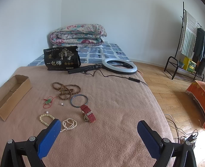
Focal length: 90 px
[request] How far into the scene is pixel (x=138, y=95), counting from the camera?
A: 0.3 m B: 0.4 m C: 0.2 m D: 0.1 m
[reply] B
[request] the depth at pixel (x=140, y=68)?
A: 1.5 m B: 3.0 m
[reply] A
[request] Tell me: the wooden floor at (x=172, y=93) or pixel (x=148, y=60), which is nearer the camera?
A: the wooden floor at (x=172, y=93) B: pixel (x=148, y=60)
[reply] A
